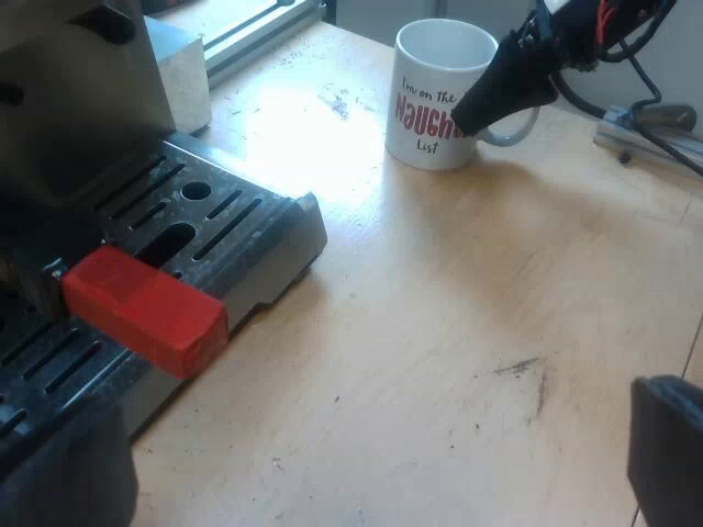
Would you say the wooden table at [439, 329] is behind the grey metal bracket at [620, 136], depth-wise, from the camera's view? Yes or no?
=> No.
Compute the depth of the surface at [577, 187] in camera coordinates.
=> 55.2cm from the camera.
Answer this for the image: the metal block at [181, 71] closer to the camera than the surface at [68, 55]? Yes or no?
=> No.
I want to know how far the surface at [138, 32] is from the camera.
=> Its depth is about 40.5cm.
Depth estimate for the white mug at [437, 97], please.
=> Somewhere near 50.9cm.
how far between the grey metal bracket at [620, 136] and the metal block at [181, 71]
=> Around 37.2cm, point to point.
